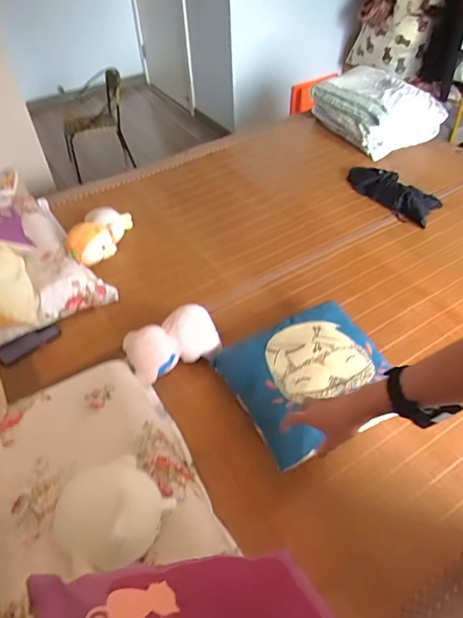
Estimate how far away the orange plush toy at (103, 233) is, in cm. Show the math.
Opposite edges: (77, 260), (129, 213)
Actual size ≈ 23.5 cm
Size in the image = sqrt((129 - 77)^2 + (260 - 213)^2) = 70 px
Focal length ≈ 440 px
Distance = focal length * actual size / size in the image = 440 * 23.5 / 70 = 147.7 cm
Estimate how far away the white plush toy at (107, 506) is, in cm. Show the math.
Opposite edges: (67, 556), (150, 476)
Actual size ≈ 19.3 cm
Size in the image = sqrt((150 - 67)^2 + (556 - 476)^2) = 115 px
Distance = focal length * actual size / size in the image = 440 * 19.3 / 115 = 73.8 cm
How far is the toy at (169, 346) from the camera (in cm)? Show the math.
Opposite edges: (129, 363), (213, 321)
Actual size ≈ 23.4 cm
Size in the image = sqrt((213 - 129)^2 + (363 - 321)^2) = 94 px
Distance = focal length * actual size / size in the image = 440 * 23.4 / 94 = 109.5 cm
